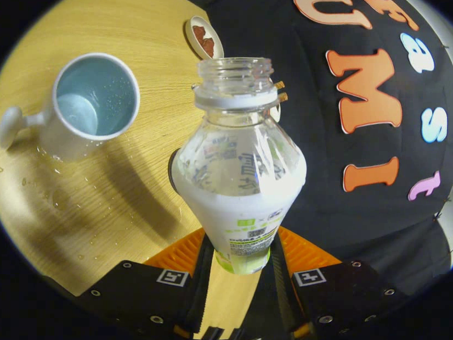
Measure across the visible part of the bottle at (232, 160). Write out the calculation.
True size ≈ 5.8 cm
Opposite edges: (181, 146), (305, 182)
Size in the image = √((305 - 181)² + (182 - 146)²) = 129 px
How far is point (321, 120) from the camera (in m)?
0.63
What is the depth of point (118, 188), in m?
0.19
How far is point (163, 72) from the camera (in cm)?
31.1
